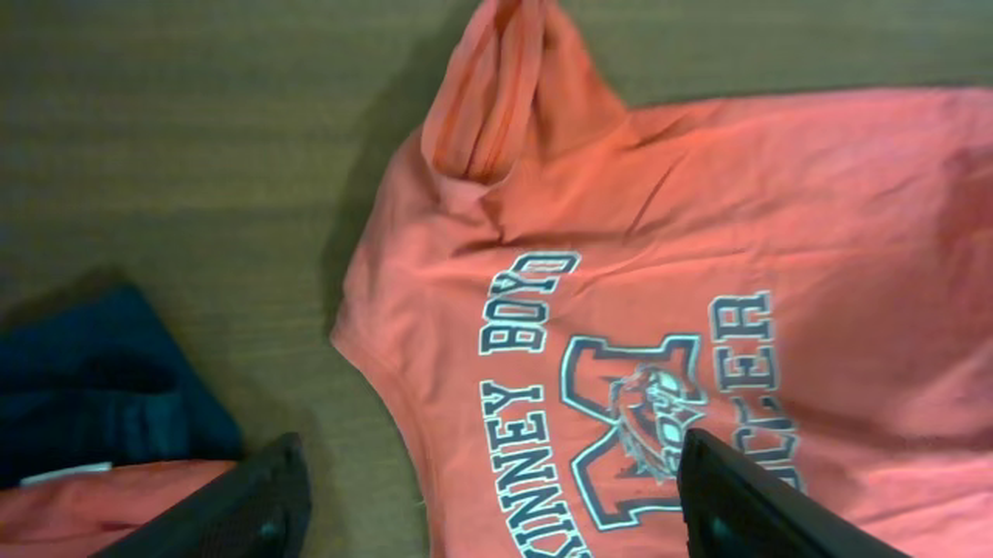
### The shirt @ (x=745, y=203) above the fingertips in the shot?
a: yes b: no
a

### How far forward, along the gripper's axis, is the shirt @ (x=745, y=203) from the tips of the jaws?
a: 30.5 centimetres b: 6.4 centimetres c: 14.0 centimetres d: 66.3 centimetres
a

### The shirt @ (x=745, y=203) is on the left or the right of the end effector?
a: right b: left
a

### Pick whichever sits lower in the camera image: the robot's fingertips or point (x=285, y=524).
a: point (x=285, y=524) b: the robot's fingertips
a

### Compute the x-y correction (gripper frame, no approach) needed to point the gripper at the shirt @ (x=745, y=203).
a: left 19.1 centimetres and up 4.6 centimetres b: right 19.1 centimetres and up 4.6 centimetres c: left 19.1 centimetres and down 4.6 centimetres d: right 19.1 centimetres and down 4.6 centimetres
d

